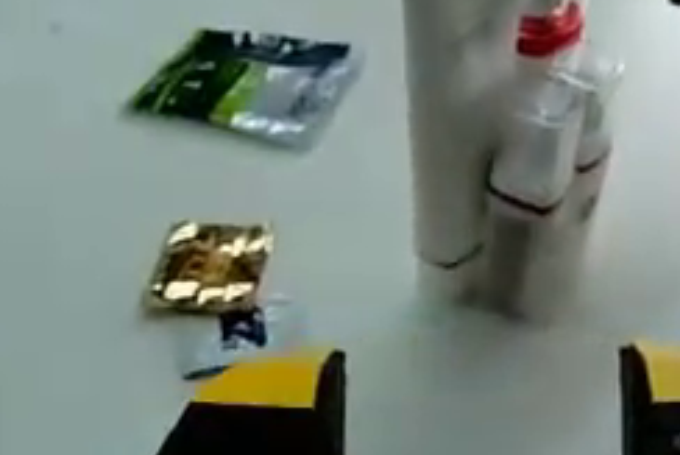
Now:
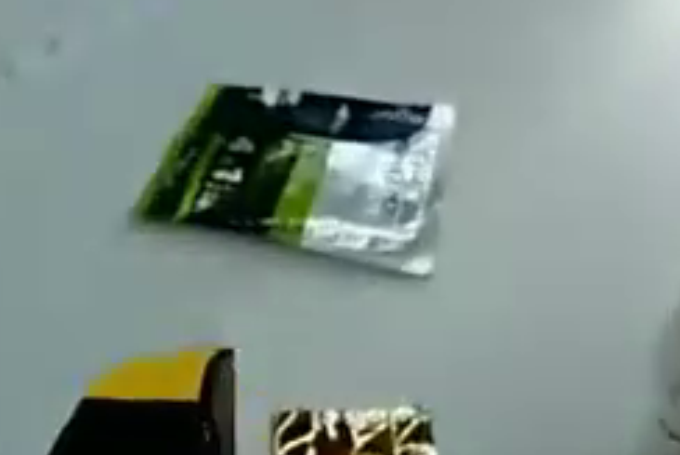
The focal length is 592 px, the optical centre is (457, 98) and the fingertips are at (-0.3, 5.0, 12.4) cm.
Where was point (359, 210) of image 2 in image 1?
[277, 107]
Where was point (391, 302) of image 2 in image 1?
[282, 165]
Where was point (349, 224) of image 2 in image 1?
[267, 116]
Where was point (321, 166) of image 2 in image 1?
[260, 80]
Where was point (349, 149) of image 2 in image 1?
[281, 70]
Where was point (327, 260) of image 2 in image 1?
[245, 137]
